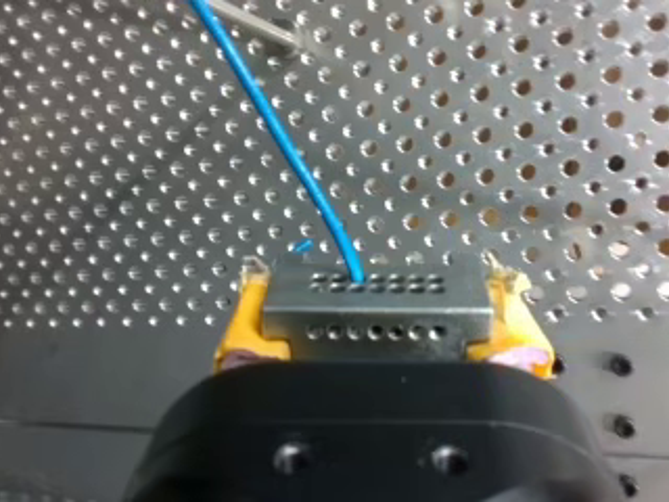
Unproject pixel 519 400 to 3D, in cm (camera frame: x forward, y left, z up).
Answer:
(8.1, -2.4, -2.0)

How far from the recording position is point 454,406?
80mm

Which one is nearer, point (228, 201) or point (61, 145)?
point (228, 201)

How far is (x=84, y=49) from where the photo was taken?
0.39 m

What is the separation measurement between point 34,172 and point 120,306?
0.341ft

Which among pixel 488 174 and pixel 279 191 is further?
pixel 279 191

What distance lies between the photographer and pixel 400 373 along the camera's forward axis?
0.09 m

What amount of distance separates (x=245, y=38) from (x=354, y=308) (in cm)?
27.2

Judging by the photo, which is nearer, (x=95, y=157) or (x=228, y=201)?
(x=228, y=201)

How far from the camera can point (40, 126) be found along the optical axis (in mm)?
412

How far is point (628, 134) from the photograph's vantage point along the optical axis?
28.2 centimetres

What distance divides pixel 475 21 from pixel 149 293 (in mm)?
247

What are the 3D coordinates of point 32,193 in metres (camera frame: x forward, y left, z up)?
(0.422, 0.195, 0.037)

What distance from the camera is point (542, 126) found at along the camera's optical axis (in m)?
0.30

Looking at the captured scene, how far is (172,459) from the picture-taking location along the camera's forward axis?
76mm

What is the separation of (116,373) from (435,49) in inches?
11.04

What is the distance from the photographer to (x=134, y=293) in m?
0.40

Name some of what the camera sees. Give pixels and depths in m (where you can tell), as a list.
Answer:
- blue cable [283, 143]
- connector [377, 308]: 0.116 m
